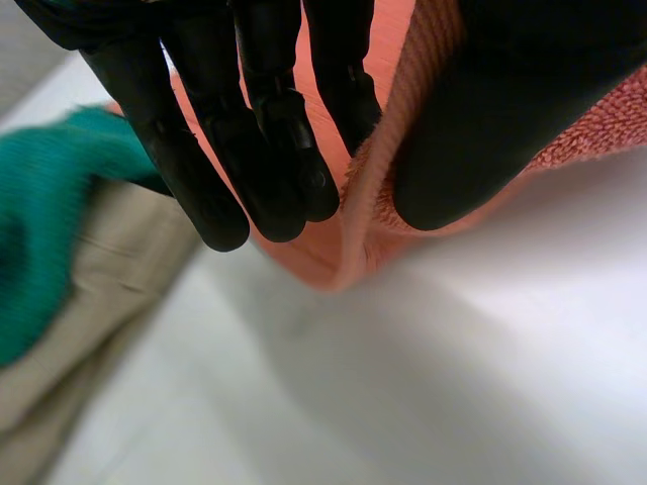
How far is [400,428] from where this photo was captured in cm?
22.0

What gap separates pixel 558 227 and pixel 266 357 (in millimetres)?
197

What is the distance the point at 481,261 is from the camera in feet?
0.793

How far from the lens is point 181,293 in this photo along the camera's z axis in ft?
0.948

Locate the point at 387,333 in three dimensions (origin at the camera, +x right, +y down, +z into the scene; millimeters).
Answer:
(38, 54, 241)

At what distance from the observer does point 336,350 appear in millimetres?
246

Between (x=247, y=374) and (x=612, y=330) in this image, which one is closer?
(x=612, y=330)

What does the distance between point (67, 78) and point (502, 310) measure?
605 millimetres

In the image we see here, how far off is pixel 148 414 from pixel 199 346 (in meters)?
0.055

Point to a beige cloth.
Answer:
[111, 279]

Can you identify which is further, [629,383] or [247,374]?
[247,374]

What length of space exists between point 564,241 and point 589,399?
0.286 feet

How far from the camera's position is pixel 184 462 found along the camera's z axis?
0.244 metres

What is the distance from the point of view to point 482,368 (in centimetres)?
22.0

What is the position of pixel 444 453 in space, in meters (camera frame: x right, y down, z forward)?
(0.064, 0.110, 0.210)

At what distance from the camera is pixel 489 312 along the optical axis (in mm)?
230

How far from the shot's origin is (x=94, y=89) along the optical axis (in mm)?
495
